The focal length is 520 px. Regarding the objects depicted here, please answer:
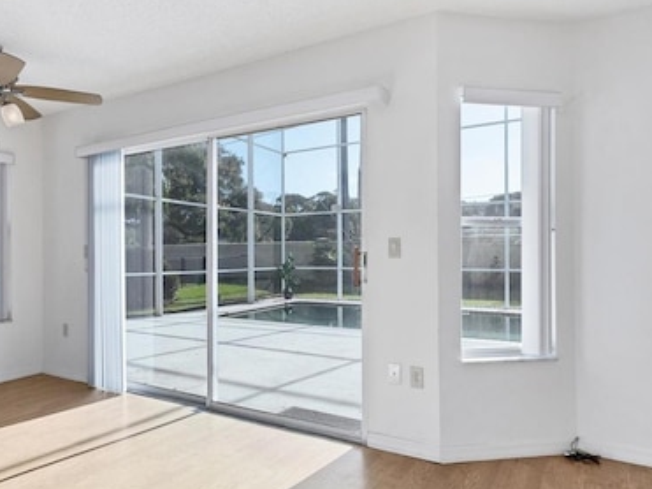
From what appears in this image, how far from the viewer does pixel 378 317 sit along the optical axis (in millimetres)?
3446

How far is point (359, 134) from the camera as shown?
3.57 metres

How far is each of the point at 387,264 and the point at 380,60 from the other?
50.9 inches

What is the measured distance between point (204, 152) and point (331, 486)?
2705 mm

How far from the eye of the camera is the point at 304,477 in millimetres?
2912

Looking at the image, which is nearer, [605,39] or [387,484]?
[387,484]

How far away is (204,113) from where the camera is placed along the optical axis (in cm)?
410

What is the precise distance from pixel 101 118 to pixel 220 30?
1.99 m

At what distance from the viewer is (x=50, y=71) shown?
3799mm

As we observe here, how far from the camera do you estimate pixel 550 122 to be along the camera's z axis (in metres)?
3.54

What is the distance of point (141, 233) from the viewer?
4.54 metres

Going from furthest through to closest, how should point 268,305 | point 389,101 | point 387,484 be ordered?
point 268,305
point 389,101
point 387,484

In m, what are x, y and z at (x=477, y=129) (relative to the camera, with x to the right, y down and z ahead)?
(0.91, -0.72, 3.47)

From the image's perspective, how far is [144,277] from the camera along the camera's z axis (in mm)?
4547

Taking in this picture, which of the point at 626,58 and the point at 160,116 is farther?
the point at 160,116

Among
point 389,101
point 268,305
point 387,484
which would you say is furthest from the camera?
point 268,305

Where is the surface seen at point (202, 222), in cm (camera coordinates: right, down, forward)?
(-104, -18, 426)

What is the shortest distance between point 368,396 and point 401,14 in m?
2.38

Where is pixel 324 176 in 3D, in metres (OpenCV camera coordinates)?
(-0.04, -0.48, 3.74)

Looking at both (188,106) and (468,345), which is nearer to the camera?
(468,345)

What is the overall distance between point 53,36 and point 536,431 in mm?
3943

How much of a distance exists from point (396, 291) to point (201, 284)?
1686 mm

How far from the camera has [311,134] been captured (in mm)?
3759
